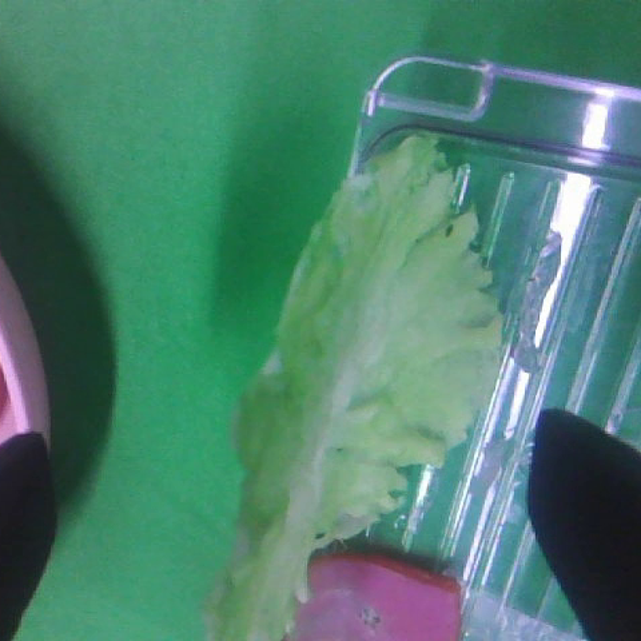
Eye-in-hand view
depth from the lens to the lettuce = 168mm
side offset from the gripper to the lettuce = right: 25mm
